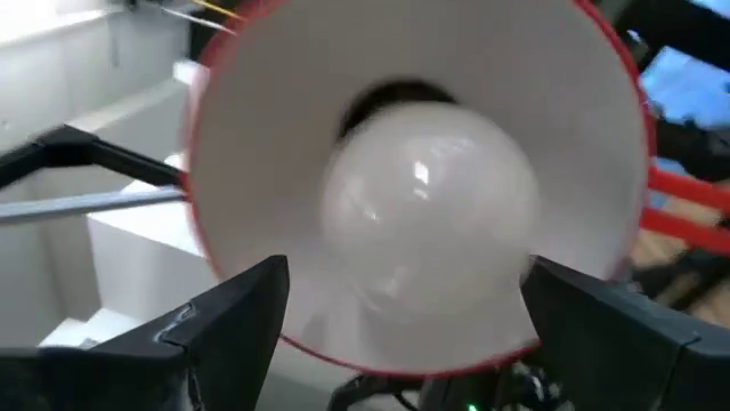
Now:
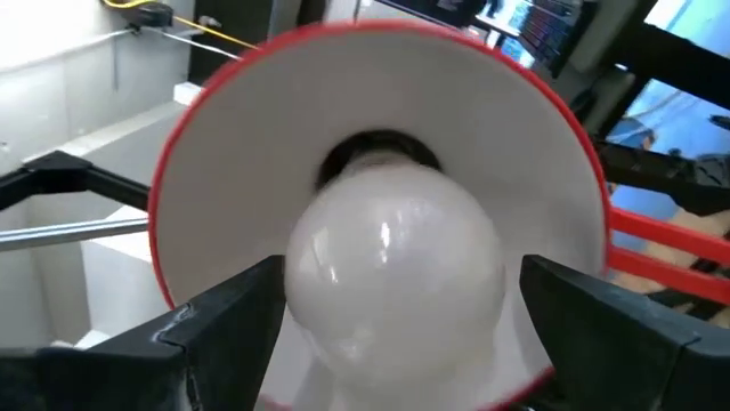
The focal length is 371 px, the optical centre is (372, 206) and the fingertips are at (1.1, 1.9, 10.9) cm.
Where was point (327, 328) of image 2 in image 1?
[364, 267]
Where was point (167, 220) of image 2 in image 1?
[202, 176]
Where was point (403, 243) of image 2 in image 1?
[442, 179]
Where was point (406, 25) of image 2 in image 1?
out of view
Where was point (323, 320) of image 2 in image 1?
[360, 259]
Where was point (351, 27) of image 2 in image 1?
out of view
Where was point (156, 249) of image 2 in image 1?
[195, 204]
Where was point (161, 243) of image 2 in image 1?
[199, 199]
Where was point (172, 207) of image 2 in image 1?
[206, 163]
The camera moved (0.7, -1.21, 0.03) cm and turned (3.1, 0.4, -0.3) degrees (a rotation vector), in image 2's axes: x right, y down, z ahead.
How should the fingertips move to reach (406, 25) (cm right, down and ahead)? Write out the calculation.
Same point in image 1: out of view, so can't triangulate
Depth ≈ 9.9 cm
Right of the camera = (x - centre x) × depth / focal length = (406 - 372) × 9.9 / 371 = 0.9 cm
Down from the camera = (y - centre y) × depth / focal length = (25 - 206) × 9.9 / 371 = -4.8 cm
From the fingertips = (right, down, depth) - fingertips = (0.9, -4.8, 9.9) - (1.1, 1.9, 10.9) = (-0.2, -6.7, -1.0) cm
Between the fingers? no
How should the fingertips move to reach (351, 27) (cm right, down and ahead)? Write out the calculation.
Same point in image 1: out of view, so can't triangulate
Depth ≈ 10.0 cm
Right of the camera = (x - centre x) × depth / focal length = (351 - 372) × 10.0 / 371 = -0.6 cm
Down from the camera = (y - centre y) × depth / focal length = (27 - 206) × 10.0 / 371 = -4.8 cm
From the fingertips = (right, down, depth) - fingertips = (-0.6, -4.8, 10.0) - (1.1, 1.9, 10.9) = (-1.7, -6.7, -0.9) cm
Between the fingers? no
